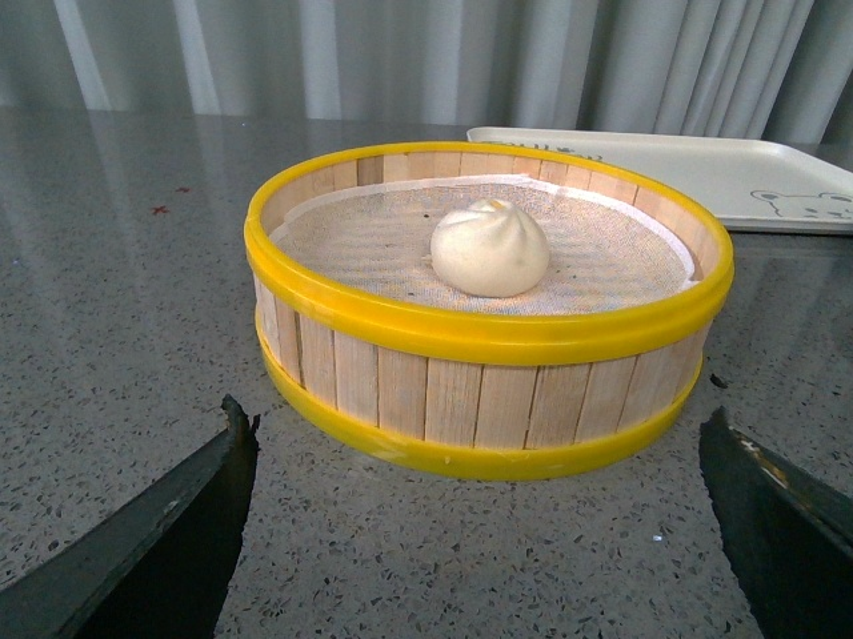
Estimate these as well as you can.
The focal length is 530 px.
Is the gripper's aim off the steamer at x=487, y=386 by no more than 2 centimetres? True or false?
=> False
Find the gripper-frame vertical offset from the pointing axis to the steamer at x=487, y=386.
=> Down 1.3 inches
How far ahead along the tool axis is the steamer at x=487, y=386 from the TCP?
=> 2.4 inches
